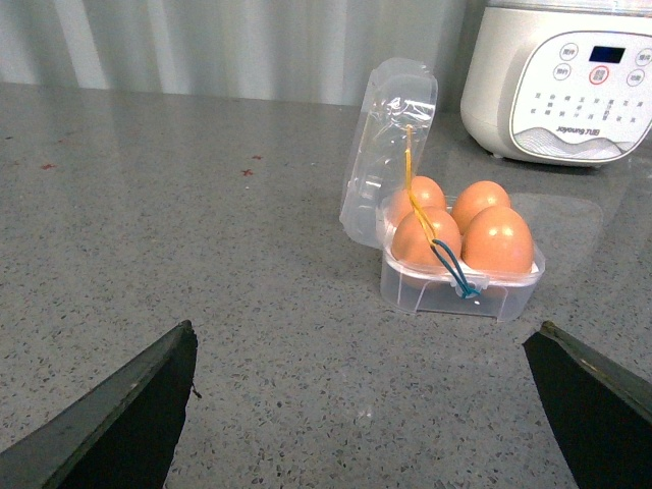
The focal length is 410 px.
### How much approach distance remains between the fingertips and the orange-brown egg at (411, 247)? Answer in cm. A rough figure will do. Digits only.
13

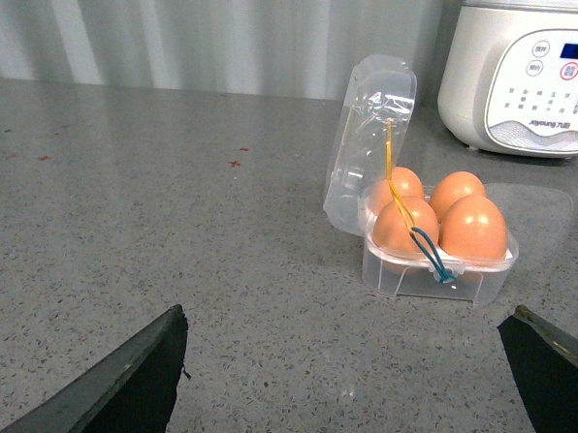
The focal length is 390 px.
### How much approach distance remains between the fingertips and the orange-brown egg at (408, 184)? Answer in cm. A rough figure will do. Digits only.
18

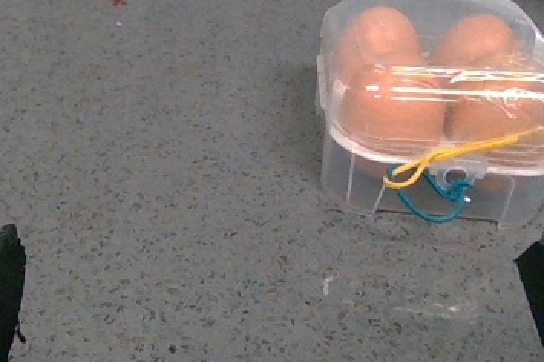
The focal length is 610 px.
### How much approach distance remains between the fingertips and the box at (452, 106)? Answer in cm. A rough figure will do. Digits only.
13

